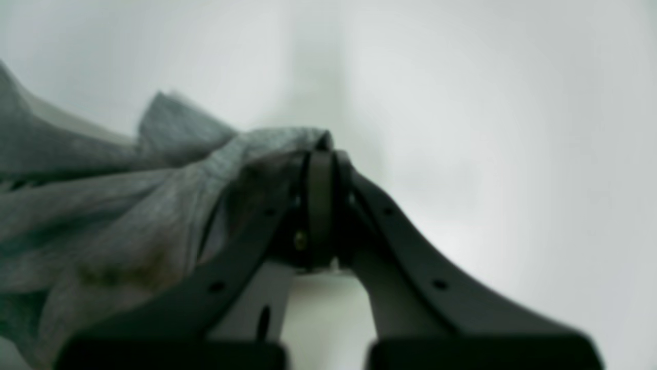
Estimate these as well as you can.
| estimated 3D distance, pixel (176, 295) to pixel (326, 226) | 2.0 inches |
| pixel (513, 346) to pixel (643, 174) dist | 11.5 inches |
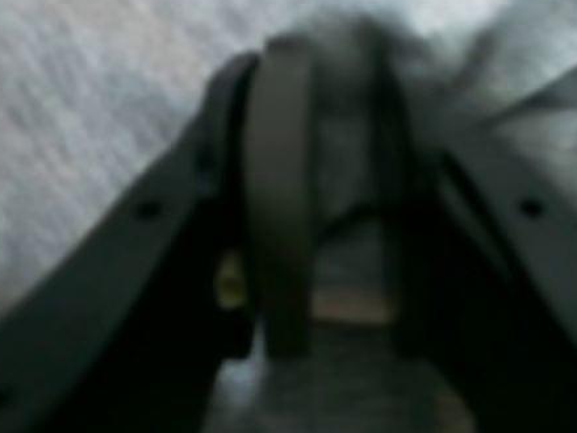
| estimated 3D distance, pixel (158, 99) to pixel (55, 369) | 2.8 inches |
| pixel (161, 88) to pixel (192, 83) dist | 0.2 inches |
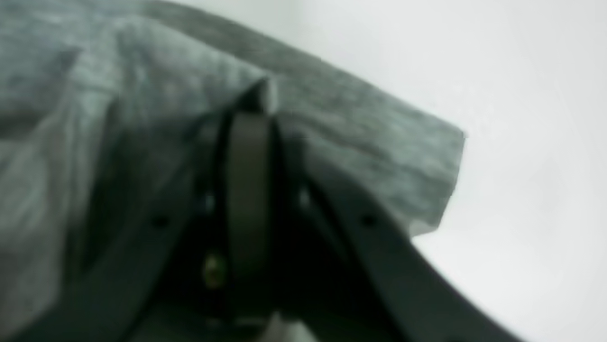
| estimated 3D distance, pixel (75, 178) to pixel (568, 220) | 6.7 inches |
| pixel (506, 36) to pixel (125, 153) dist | 5.6 inches |
